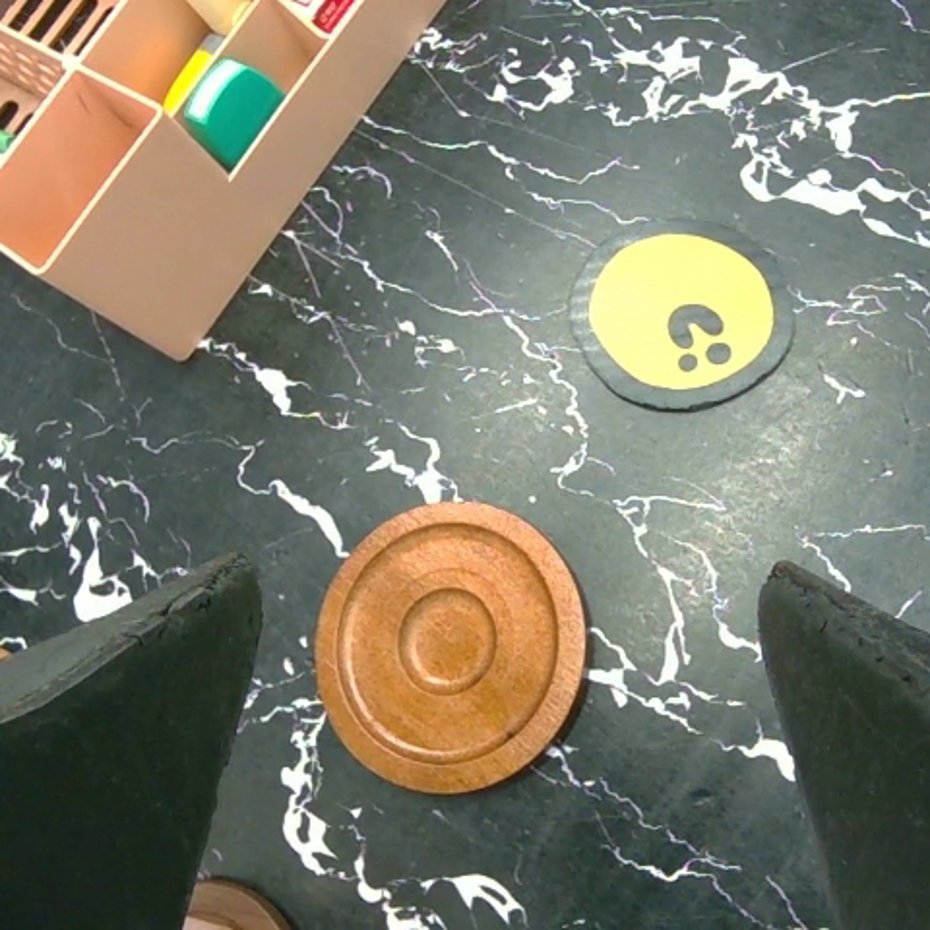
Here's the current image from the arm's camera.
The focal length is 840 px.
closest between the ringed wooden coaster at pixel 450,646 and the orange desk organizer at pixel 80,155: The ringed wooden coaster.
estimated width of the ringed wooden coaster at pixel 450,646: 4.3 inches.
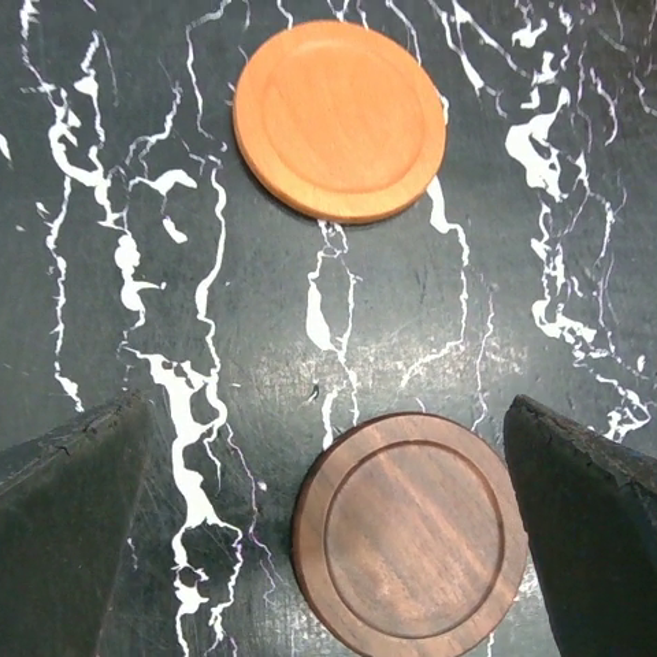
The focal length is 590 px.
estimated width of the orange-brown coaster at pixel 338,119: 3.5 inches.
